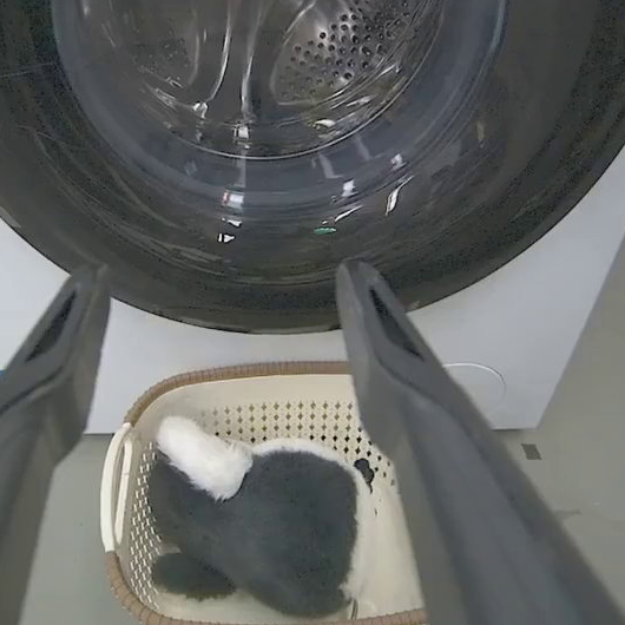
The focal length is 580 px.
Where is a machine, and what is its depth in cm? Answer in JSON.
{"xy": [250, 59], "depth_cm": 44.3}
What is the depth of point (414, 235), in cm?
44.2
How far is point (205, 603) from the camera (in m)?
0.52
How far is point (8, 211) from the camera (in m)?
0.44
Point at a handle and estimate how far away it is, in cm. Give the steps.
Position in the image: (119, 448)
Edges: (105, 551), (122, 424)
Size in the image = √((122 - 105)² + (551 - 424)²) = 128 px
Real size ≈ 10.7 cm
Distance = focal length · real size / size in the image = 580 · 10.7 / 128 = 48.5 cm
